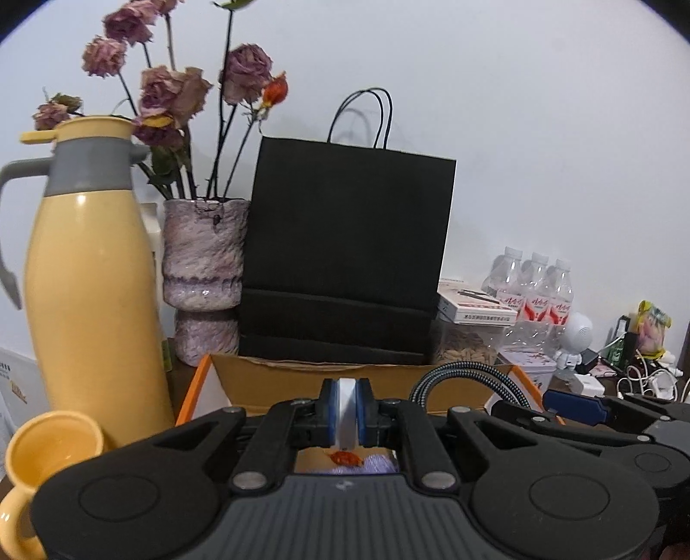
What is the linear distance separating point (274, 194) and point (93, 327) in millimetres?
261

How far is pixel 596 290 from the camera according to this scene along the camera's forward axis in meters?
0.547

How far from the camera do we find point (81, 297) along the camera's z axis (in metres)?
0.180

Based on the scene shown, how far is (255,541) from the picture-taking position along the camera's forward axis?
0.136ft

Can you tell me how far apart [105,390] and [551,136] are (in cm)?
74.7

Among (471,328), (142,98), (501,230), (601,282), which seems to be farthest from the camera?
(601,282)

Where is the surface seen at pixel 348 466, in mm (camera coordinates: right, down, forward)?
(2, 139, 263)

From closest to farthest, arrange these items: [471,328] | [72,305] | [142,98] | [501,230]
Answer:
[72,305], [142,98], [471,328], [501,230]

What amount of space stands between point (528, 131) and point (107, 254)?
2.090 ft

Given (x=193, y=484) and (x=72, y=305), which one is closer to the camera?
(x=193, y=484)

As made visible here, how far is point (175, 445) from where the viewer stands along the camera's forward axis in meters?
0.074

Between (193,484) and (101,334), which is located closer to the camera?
(193,484)

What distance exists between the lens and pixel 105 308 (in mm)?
197

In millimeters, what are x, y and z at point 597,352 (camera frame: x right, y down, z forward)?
(611, 100, 599)

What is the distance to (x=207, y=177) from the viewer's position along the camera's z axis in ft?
1.438

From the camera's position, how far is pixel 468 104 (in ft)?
1.406

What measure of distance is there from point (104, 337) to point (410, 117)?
1.642ft

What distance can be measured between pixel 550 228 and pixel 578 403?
1.421 feet

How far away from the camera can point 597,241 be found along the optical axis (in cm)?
51.1

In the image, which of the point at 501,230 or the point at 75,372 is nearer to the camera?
the point at 75,372

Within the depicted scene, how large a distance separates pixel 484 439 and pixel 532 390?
0.270 metres

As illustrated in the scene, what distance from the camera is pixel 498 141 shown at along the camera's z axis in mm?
450

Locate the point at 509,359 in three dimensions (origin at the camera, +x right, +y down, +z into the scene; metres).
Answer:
(0.253, 0.076, 0.447)
